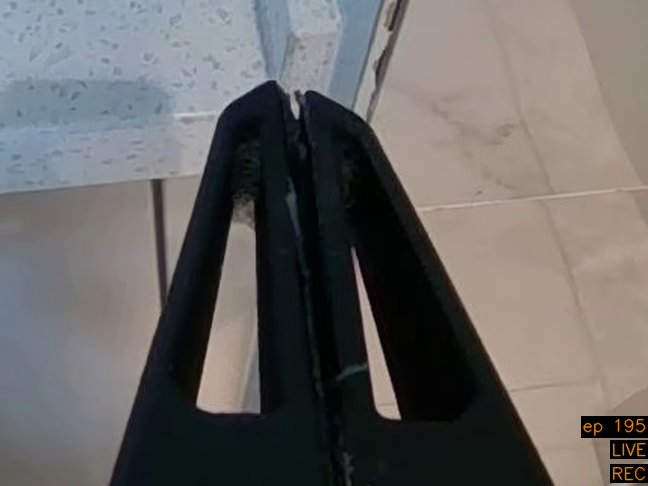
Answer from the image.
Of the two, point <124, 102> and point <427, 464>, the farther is point <124, 102>.
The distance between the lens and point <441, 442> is eight centimetres.
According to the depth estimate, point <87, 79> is thirty-one centimetres from the camera.
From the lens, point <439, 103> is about thirty centimetres away.
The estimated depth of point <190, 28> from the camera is thirty-two centimetres.
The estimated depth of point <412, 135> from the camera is thirty-two centimetres.
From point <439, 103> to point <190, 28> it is nine centimetres.
